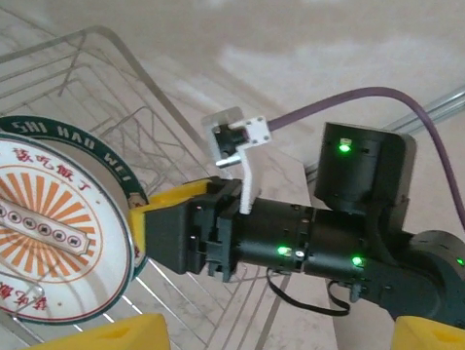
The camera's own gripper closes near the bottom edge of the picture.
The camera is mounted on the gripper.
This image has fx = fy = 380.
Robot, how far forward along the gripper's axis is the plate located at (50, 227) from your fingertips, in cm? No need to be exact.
20
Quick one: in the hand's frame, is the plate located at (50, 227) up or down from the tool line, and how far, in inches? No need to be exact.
4 down
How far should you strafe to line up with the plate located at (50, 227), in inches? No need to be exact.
8 left
